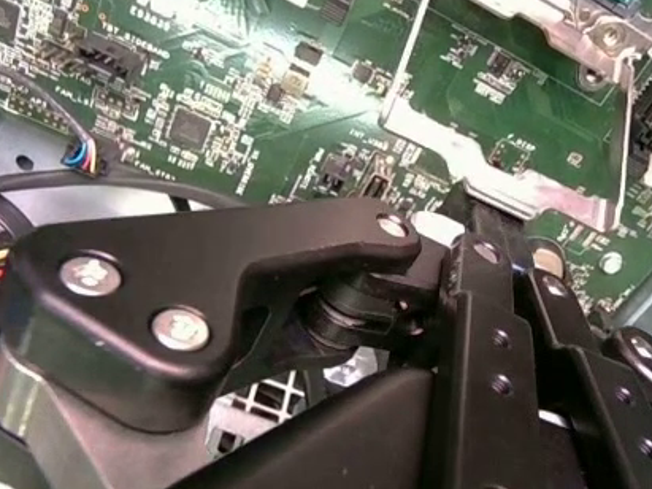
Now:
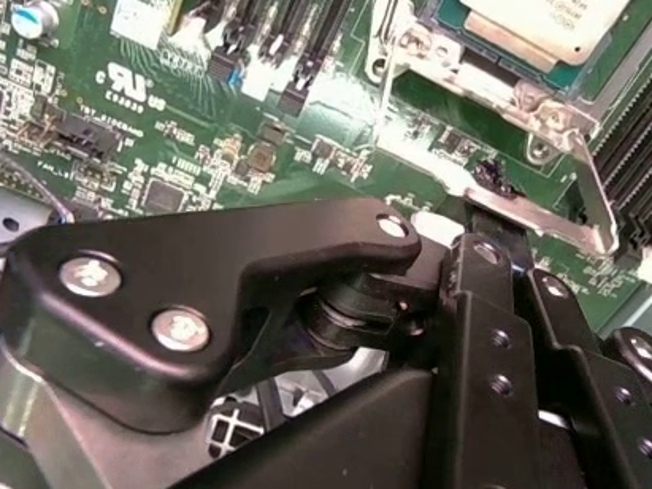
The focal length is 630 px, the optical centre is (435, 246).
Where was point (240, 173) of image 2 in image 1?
[272, 100]
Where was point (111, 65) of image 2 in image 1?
out of view
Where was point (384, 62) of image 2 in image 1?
out of view
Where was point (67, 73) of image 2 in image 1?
out of view
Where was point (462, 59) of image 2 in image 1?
out of view
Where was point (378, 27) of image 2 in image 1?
out of view
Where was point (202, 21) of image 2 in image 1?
out of view
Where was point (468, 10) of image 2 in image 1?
out of view
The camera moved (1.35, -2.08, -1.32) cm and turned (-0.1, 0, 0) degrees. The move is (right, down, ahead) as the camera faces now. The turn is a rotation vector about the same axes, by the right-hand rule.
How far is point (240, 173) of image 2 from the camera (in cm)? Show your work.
Match in image 1: (272, 100)
Lens distortion: small
Without the rotation = (272, 100) rotated by (0.1, 0, 0) degrees = (272, 99)
Disparity in y = 99 - 173 = -74 px
Pixels from centre = 99 - 246 = -147 px
Depth = (focal length * move down - pixels from centre * move ahead) / disparity = (630 * (-2.08) - (-147) * (-1.32)) / (-74) = (-1310.4 - 194.04) / (-74) = -1504.44 / (-74) = 20.3 cm
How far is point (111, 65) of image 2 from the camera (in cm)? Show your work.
Match in image 1: out of view, so can't triangulate
Depth by eye: about 18.3 cm
